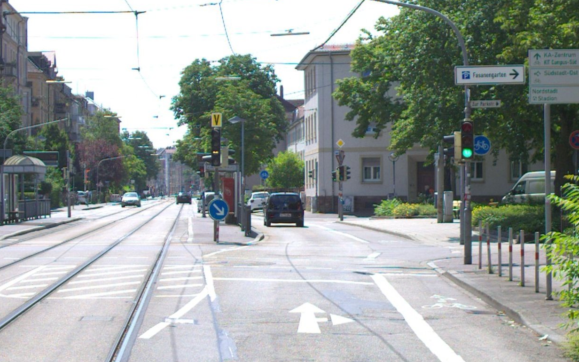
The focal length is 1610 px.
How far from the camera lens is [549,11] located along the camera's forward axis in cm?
4446

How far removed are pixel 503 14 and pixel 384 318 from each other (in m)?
32.6

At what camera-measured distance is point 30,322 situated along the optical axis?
60.2 ft

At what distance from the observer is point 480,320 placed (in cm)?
2037

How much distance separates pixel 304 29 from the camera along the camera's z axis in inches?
2728

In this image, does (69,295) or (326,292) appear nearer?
(69,295)

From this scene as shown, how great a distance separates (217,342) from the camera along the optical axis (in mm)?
16338

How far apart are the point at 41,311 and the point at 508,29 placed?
33565 millimetres

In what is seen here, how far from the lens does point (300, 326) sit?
745 inches

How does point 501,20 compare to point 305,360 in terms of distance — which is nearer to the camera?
point 305,360

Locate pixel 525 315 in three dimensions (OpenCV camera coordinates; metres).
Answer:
(3.13, 1.77, 21.32)

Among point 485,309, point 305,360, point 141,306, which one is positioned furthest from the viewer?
point 485,309

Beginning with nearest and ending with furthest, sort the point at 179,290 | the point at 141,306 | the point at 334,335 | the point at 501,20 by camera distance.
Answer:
the point at 334,335
the point at 141,306
the point at 179,290
the point at 501,20

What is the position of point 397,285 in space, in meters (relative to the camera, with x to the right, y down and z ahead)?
(1.85, 1.77, 27.50)

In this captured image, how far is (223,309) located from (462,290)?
6.56 metres

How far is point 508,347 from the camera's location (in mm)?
16943

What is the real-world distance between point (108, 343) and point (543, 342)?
4.99m

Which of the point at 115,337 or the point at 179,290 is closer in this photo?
the point at 115,337

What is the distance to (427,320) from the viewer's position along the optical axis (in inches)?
799

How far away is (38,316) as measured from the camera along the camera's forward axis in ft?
63.1

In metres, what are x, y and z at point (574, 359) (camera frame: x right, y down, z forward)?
(2.88, 1.79, 16.25)

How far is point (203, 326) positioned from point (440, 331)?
2790mm

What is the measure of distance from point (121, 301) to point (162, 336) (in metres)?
5.34
